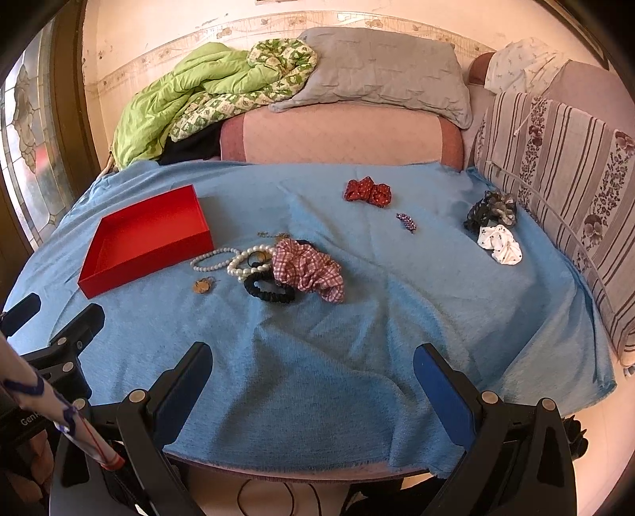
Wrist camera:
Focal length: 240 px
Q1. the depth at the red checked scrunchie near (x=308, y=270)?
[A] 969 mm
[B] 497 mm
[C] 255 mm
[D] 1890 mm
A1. [C]

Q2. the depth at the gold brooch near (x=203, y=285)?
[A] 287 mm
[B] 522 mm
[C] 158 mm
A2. [A]

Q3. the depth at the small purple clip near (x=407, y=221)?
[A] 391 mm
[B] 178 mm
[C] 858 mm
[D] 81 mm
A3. [A]

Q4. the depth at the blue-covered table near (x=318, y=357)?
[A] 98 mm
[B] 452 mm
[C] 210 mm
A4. [C]

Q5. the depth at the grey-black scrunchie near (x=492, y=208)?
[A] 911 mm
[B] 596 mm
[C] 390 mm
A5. [C]

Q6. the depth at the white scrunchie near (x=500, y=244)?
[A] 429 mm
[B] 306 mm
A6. [B]

